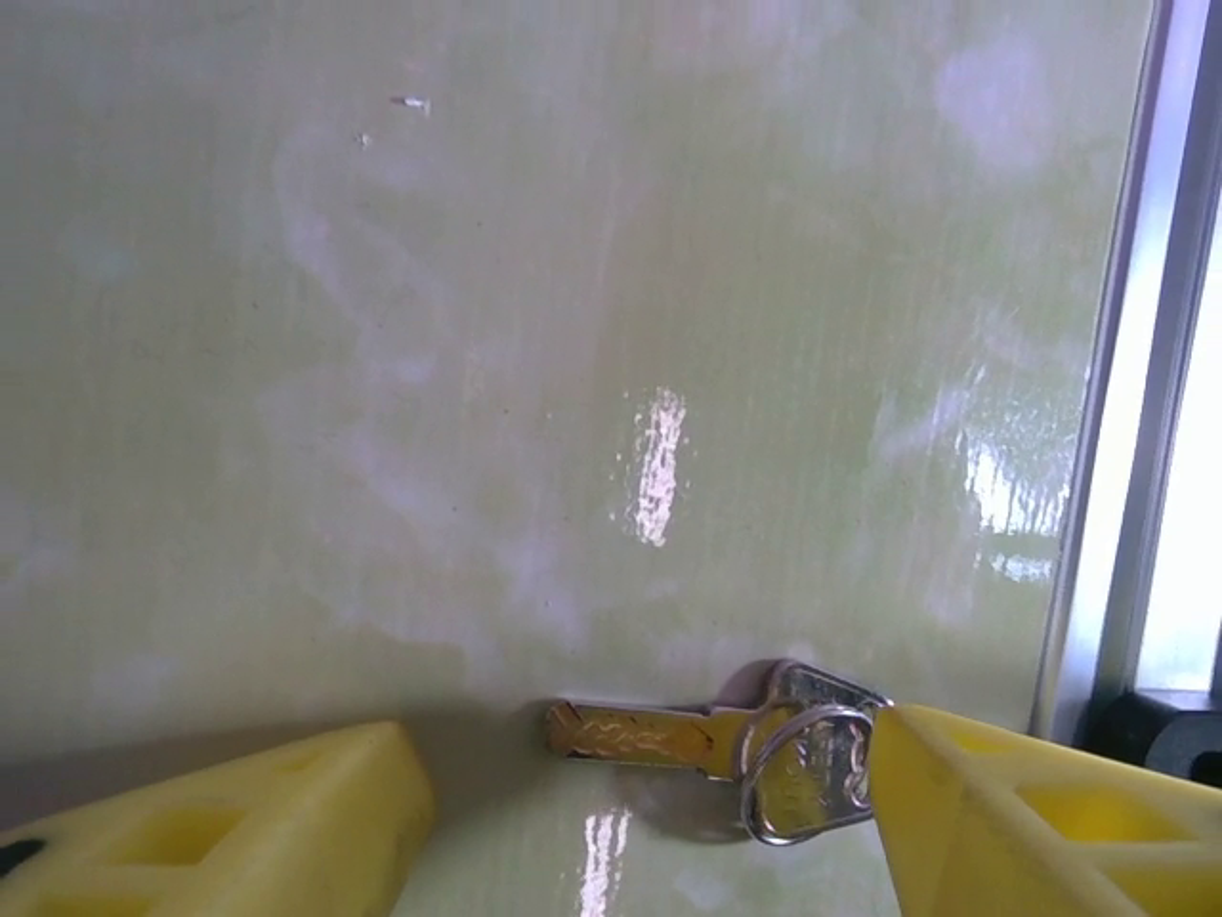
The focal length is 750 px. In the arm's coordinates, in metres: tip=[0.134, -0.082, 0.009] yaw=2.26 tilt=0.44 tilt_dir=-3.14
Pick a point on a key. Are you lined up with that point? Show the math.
Key: pixel (659, 734)
Going straight down, the gripper lands at: (620, 735)
Offset right in the image ≈ 0.006 m
Offset up in the image ≈ -0.001 m
Image right, in the arm's axes = (cos(yaw), sin(yaw)) = (cos(2.26), sin(2.26)) = (-0.636, 0.772)
Image up, in the arm's axes = (-sin(yaw), cos(yaw)) = (-0.772, -0.636)
Move = offset right · image right + offset up · image up = 0.006 · (-0.636, 0.772) + (-0.001) · (-0.772, -0.636) = (-0.003, 0.005) m
Goal = tip + move = (0.134, -0.082) + (-0.003, 0.005) = (0.131, -0.077) m
Length of the move = √((-0.003)² + 0.005²) = 0.006 m
Lined up (within 0.02 m)? 0.006 < 0.02, so yes
